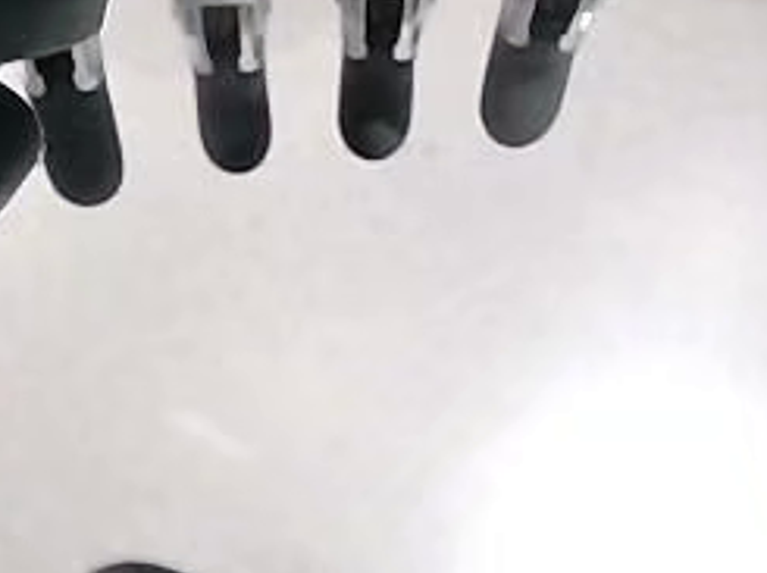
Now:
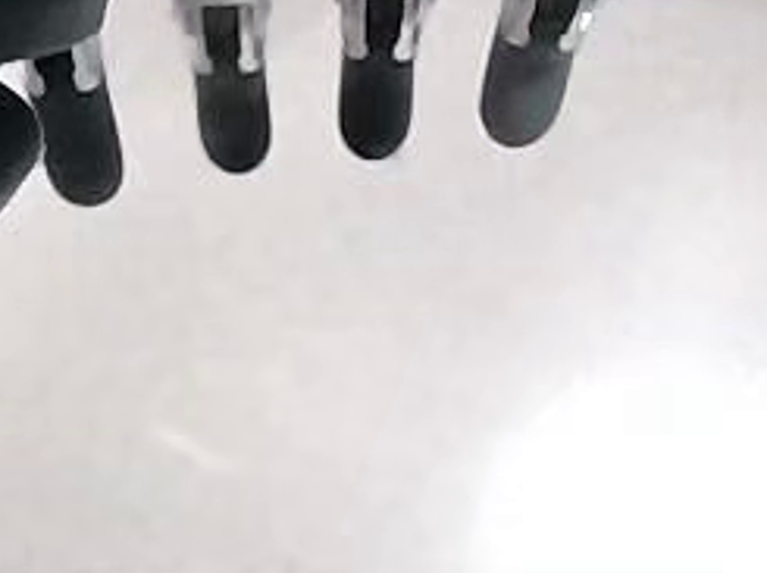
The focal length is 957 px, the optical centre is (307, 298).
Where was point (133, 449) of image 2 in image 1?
[153, 427]
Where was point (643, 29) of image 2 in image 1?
[680, 32]
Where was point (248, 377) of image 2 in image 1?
[271, 361]
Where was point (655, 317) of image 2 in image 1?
[679, 321]
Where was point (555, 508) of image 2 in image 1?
[571, 505]
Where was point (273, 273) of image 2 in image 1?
[301, 259]
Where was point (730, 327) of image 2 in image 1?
[753, 334]
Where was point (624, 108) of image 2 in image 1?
[658, 110]
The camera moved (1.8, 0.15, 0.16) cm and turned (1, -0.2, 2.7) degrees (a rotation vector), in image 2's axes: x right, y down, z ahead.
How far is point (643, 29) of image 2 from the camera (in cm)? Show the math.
Same point in image 1: (680, 32)
Lens distortion: small
With the camera's turn undone = (680, 32) rotated by (-1, 0.2, -2.7) degrees = (670, 32)
Shift in x = 670 - 643 = 27 px
Pixels from centre = 670 - 307 = 363 px
Depth = (focal length * move right - pixels from centre * move ahead) / shift = (957 * 1.8 - 363 * 0.16) / 27 = (1722.6 - 58.08) / 27 = 1664.52 / 27 = 61.6 cm
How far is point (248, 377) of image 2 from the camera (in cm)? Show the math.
Same point in image 1: (271, 361)
Lens distortion: small
With the camera's turn undone = (271, 361) rotated by (-1, 0.2, -2.7) degrees = (278, 379)
Shift in x = 278 - 248 = 30 px
Pixels from centre = 278 - 307 = -29 px
Depth = (focal length * move right - pixels from centre * move ahead) / shift = (957 * 1.8 - (-29) * 0.16) / 30 = (1722.6 - (-4.64)) / 30 = 1727.24 / 30 = 57.6 cm
